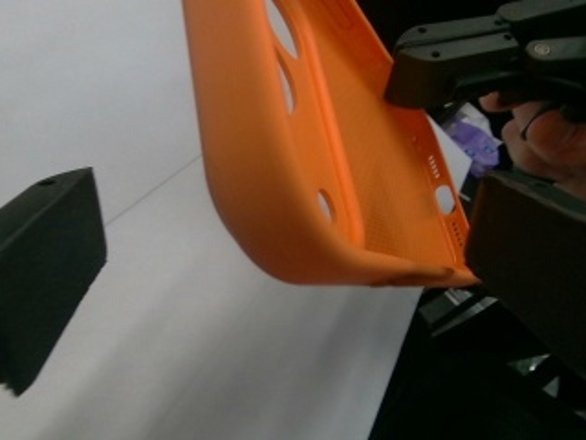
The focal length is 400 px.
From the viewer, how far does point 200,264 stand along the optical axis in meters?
0.235

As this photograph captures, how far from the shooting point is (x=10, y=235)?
0.060 m

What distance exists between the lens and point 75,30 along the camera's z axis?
257 mm

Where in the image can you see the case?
(303, 154)

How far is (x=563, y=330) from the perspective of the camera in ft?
0.214

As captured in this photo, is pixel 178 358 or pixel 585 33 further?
pixel 178 358

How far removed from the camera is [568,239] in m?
0.064

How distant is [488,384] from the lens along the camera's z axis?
1.065ft

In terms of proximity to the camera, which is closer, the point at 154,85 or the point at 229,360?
the point at 229,360

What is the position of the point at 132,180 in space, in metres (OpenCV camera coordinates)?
(-0.097, -0.024, 0.233)

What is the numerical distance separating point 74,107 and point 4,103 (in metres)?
0.036

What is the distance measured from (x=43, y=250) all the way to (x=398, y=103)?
129 mm

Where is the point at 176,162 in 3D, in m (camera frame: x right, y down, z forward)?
(-0.077, -0.038, 0.258)

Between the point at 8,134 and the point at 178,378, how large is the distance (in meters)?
0.159

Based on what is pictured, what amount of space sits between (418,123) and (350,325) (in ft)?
0.493

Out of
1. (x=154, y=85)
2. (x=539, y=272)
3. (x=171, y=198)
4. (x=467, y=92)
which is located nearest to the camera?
(x=539, y=272)

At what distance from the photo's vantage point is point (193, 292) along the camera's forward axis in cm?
22.5

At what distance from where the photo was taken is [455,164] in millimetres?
483
